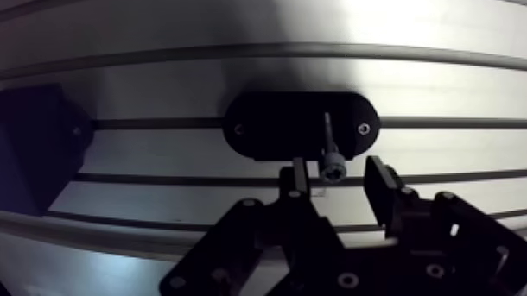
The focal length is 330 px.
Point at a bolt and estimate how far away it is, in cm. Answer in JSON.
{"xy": [364, 129], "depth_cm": 21.4}
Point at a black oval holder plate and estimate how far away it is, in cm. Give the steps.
Pixel: (273, 125)
Edges: (222, 126), (379, 126)
Apparent size = 379 - 222 = 157 px
Actual size ≈ 10.3 cm
Distance from the camera = focal length · actual size / apparent size = 330 · 10.3 / 157 = 21.6 cm
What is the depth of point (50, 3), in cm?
18.7
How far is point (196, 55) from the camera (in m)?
0.208
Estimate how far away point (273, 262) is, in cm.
27.6
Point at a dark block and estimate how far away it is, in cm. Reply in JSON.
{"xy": [45, 125], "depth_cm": 19.4}
